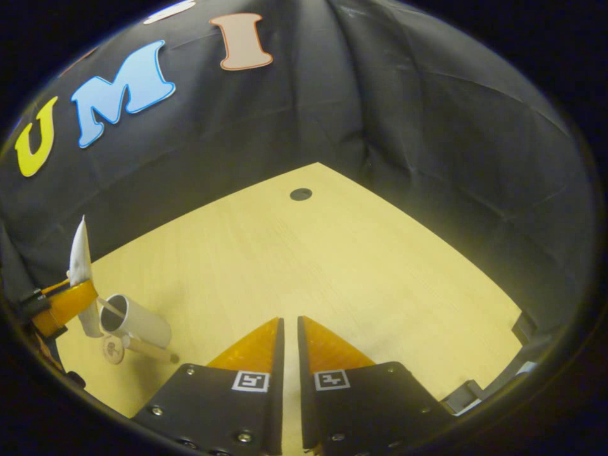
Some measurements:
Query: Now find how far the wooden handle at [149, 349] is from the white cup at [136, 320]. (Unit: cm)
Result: 5.5 cm.
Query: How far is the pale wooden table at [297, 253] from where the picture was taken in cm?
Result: 38.0 cm.
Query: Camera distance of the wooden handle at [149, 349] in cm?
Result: 17.5 cm.
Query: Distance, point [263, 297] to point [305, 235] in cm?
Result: 16.7 cm.
